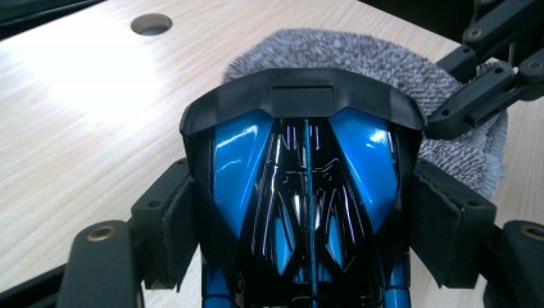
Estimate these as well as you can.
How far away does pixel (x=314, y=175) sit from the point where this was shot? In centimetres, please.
8 centimetres.
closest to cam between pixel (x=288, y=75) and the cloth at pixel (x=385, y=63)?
Pixel (x=288, y=75).
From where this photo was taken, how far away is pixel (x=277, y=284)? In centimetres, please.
8 centimetres.
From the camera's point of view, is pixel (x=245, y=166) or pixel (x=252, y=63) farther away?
Pixel (x=252, y=63).
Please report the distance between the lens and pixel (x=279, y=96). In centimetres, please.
8 centimetres.
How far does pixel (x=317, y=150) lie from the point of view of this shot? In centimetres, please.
8 centimetres.
